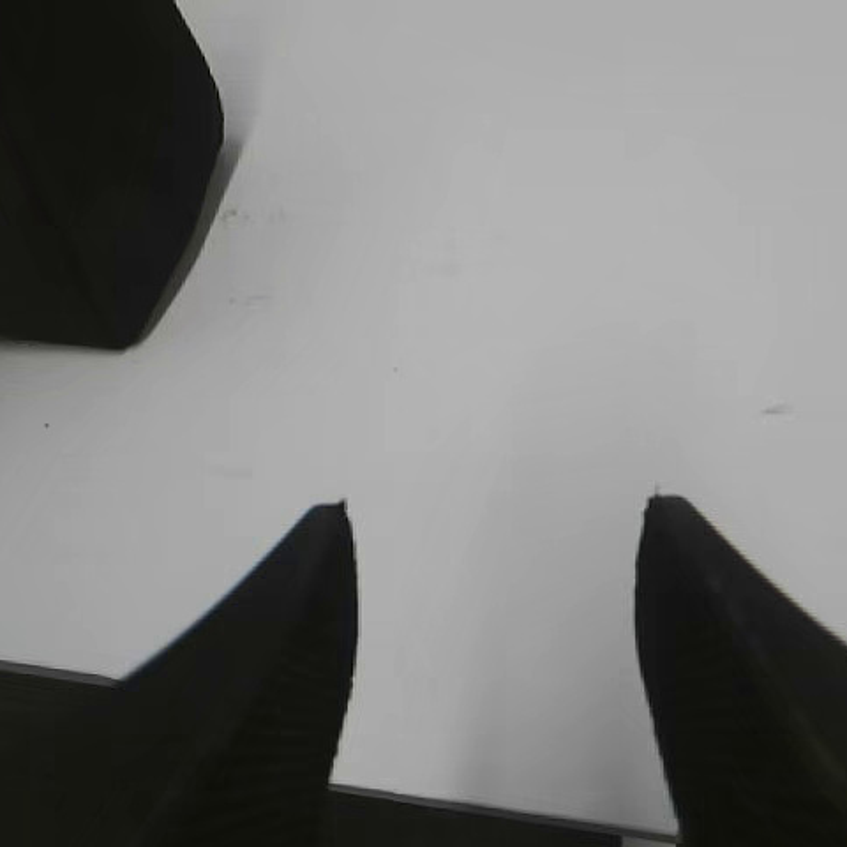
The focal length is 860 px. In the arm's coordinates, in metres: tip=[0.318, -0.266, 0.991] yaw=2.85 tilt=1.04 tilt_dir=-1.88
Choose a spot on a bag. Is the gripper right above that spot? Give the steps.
Bag: at (66, 157)
Spot straight below the gripper: (478, 826)
Gap right in the image ≈ -0.159 m
Gap up in the image ≈ 0.222 m
Image right, in the arm's axes = (cos(yaw), sin(yaw)) = (cos(2.85), sin(2.85)) = (-0.958, 0.287)
Image up, in the arm's axes = (-sin(yaw), cos(yaw)) = (-0.287, -0.958)
Move = gap right × image right + gap up × image up = -0.159 × (-0.958, 0.287) + 0.222 × (-0.287, -0.958) = (0.089, -0.258) m
Goal = tip + move = (0.318, -0.266) + (0.089, -0.258) = (0.407, -0.524) m
Length of the move = √(0.089² + (-0.258)²) = 0.273 m
Lined up (within 0.02 m)? 0.273 ≥ 0.02, so no
